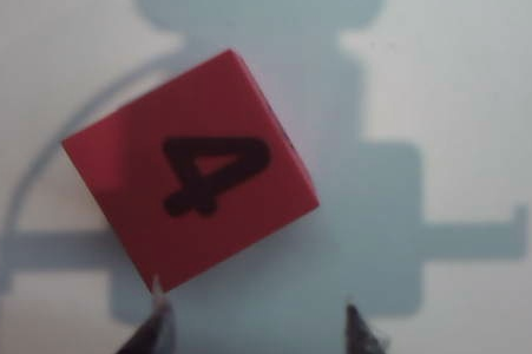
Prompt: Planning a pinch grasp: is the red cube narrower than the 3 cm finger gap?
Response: no

